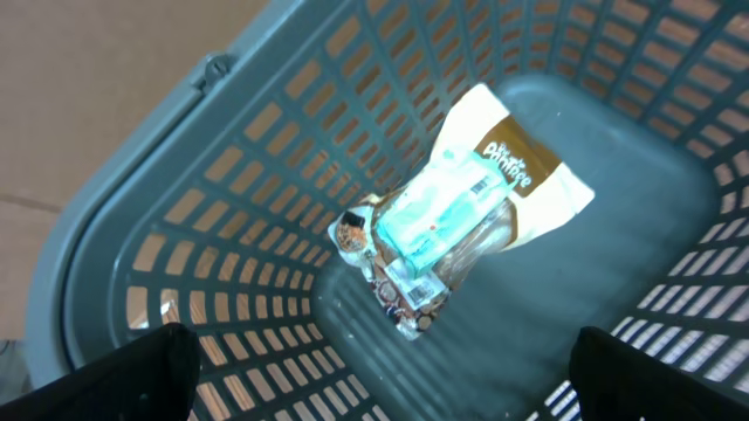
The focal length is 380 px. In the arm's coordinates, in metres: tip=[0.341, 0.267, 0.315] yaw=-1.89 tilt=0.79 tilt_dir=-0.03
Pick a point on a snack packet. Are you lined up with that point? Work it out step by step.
Snack packet: pixel (495, 192)
Spot straight below the gripper: (457, 330)
Offset right in the image ≈ 0.043 m
Offset up in the image ≈ 0.116 m
Image right, in the arm's axes = (cos(yaw), sin(yaw)) = (cos(-1.89), sin(-1.89)) = (-0.314, -0.949)
Image up, in the arm's axes = (-sin(yaw), cos(yaw)) = (0.949, -0.314)
Move = offset right × image right + offset up × image up = 0.043 × (-0.314, -0.949) + 0.116 × (0.949, -0.314) = (0.097, -0.077) m
Target = tip + move = (0.341, 0.267) + (0.097, -0.077) = (0.438, 0.190) m
Length of the move = √(0.097² + (-0.077)²) = 0.124 m
Lined up (within 0.02 m)? 0.124 ≥ 0.02, so no
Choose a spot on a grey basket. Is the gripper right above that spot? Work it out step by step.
Grey basket: pixel (295, 128)
Spot straight below the gripper: (457, 330)
Offset right in the image ≈ -0.087 m
Offset up in the image ≈ 0.132 m
Image right, in the arm's axes = (cos(yaw), sin(yaw)) = (cos(-1.89), sin(-1.89)) = (-0.314, -0.949)
Image up, in the arm's axes = (-sin(yaw), cos(yaw)) = (0.949, -0.314)
Move = offset right × image right + offset up × image up = -0.087 × (-0.314, -0.949) + 0.132 × (0.949, -0.314) = (0.153, 0.041) m
Target = tip + move = (0.341, 0.267) + (0.153, 0.041) = (0.494, 0.308) m
Length of the move = √(0.153² + 0.041²) = 0.158 m
Lined up (within 0.02 m)? 0.158 ≥ 0.02, so no
